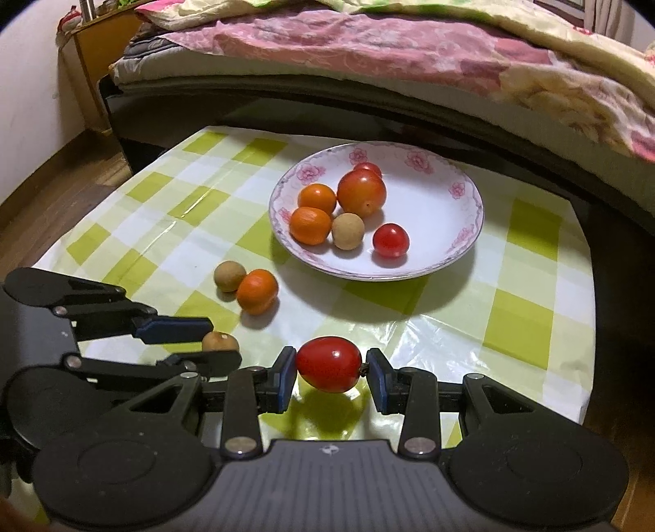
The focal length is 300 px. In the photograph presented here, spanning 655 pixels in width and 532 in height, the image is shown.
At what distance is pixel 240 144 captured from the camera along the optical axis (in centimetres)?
37.8

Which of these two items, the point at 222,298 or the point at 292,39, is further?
the point at 292,39

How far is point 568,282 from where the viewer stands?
210mm

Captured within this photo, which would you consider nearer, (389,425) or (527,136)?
(389,425)

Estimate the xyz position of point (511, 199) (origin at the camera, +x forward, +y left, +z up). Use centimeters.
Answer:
(25.8, -18.2, 8.5)

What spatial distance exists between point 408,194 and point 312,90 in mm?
187

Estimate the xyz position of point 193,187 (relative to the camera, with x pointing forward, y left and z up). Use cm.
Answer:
(32.9, 16.4, 11.6)

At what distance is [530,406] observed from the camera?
0.204 feet

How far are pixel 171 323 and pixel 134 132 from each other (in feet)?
2.503

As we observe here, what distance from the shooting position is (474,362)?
0.186m

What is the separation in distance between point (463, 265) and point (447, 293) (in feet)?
0.107

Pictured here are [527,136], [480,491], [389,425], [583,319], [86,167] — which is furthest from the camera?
[86,167]

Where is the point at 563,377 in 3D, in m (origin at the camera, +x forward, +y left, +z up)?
(0.166, -0.171, -0.068)

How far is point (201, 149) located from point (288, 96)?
14.7 cm

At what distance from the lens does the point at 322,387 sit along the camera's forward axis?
0.132 m

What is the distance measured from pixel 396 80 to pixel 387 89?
0.024m

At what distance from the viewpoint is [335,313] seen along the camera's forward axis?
22.0 cm

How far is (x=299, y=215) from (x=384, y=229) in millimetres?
66

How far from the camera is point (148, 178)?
0.355m

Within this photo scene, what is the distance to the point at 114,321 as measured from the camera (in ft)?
0.476

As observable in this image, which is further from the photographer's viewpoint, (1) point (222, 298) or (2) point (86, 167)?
(2) point (86, 167)

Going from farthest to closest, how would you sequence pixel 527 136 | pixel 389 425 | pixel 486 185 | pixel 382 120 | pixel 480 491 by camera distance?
pixel 382 120, pixel 486 185, pixel 527 136, pixel 389 425, pixel 480 491

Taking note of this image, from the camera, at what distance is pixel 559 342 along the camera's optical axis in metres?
0.182
